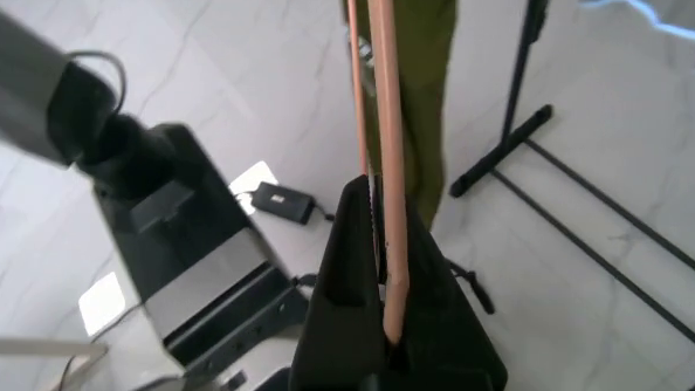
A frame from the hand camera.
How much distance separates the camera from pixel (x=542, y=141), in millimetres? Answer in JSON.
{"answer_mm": 1162}
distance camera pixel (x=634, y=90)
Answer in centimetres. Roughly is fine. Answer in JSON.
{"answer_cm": 115}
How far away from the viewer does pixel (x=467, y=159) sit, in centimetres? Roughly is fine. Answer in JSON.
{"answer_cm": 120}
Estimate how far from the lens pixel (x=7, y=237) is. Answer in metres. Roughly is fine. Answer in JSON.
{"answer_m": 1.52}
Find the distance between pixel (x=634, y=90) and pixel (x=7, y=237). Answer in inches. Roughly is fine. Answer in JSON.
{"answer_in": 93}
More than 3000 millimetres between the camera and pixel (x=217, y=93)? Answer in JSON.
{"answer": false}
